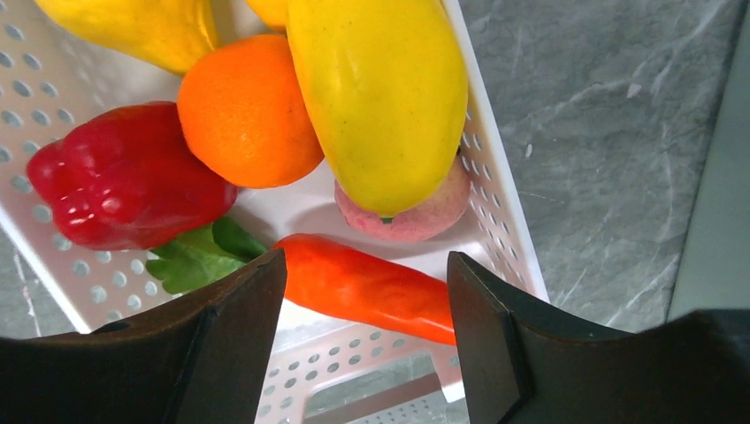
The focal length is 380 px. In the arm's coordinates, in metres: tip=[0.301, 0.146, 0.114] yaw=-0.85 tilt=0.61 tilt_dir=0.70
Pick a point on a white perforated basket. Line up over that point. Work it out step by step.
White perforated basket: at (69, 79)
Going straight down, the gripper lands at: (369, 223)
Offset right in the picture ≈ -0.171 m
Offset up in the picture ≈ 0.073 m
Picture right, in the arm's axes = (cos(yaw), sin(yaw)) = (cos(-0.85), sin(-0.85)) = (0.660, -0.751)
Picture up, in the arm's axes = (-sin(yaw), cos(yaw)) = (0.751, 0.660)
Move = offset right × picture right + offset up × picture up = -0.171 × (0.660, -0.751) + 0.073 × (0.751, 0.660) = (-0.058, 0.177) m
New position = tip + move = (0.301, 0.146) + (-0.058, 0.177) = (0.243, 0.323) m
Length of the move = √((-0.058)² + 0.177²) = 0.186 m
Lined up already (within 0.02 m)? 0.186 ≥ 0.02, so no
